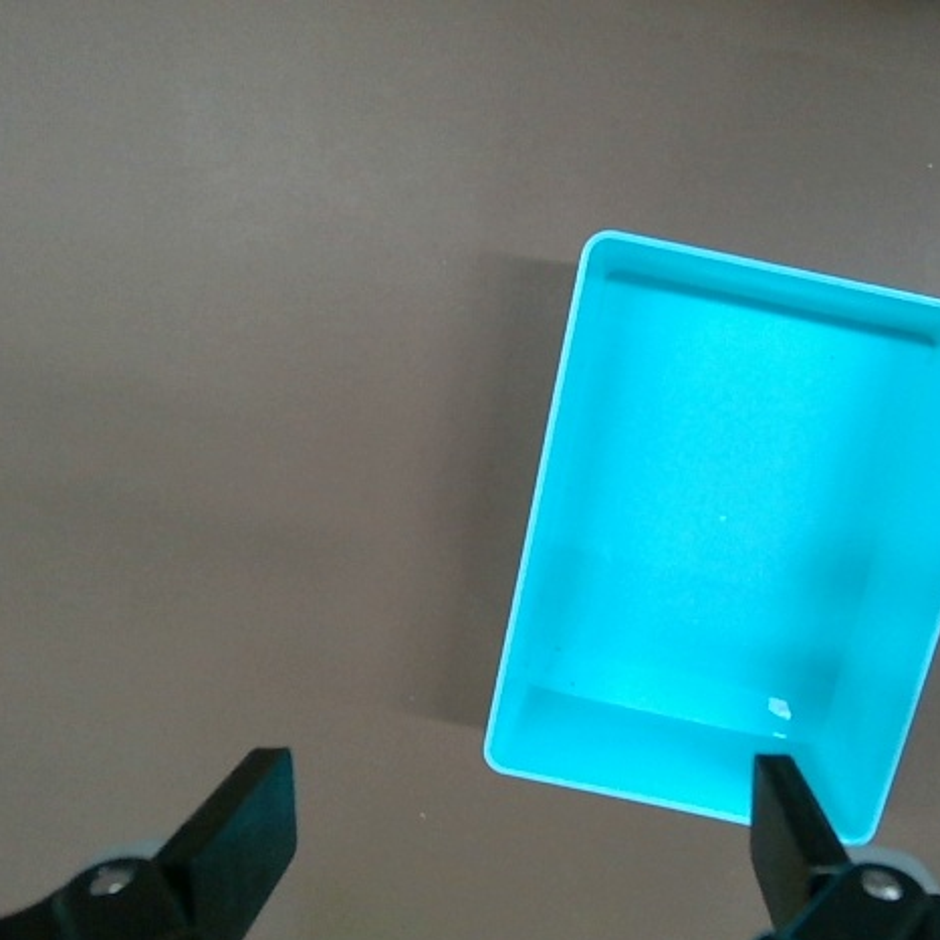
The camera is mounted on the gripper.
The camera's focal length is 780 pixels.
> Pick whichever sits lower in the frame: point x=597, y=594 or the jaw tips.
In the frame, the jaw tips appear lower than point x=597, y=594.
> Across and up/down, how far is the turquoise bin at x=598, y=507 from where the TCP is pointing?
About 0.026 metres to the right and 0.002 metres up.
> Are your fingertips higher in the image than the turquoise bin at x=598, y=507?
No.
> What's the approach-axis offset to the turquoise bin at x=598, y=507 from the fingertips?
0.379 metres more.
